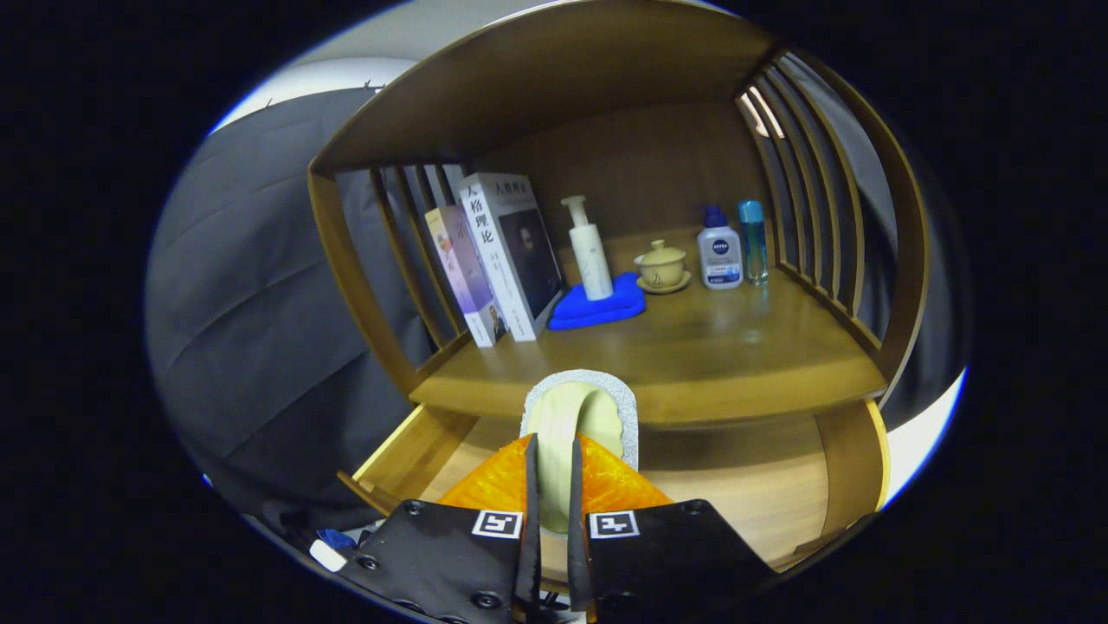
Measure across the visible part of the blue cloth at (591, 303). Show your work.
True size ≈ 12.8 cm
Edges: (552, 313), (641, 292)
Size in the image = sqrt((641 - 552)^2 + (313 - 292)^2) = 91 px
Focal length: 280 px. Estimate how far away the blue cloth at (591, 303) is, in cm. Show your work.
Depth = focal length * true size / size in the image = 280 * 12.8 / 91 = 39.4 cm
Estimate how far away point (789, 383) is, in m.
0.17
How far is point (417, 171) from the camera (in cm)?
35.8
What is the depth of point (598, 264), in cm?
40.2
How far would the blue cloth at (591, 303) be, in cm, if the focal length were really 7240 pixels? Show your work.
Depth = focal length * true size / size in the image = 7240 * 12.8 / 91 = 1018.4 cm
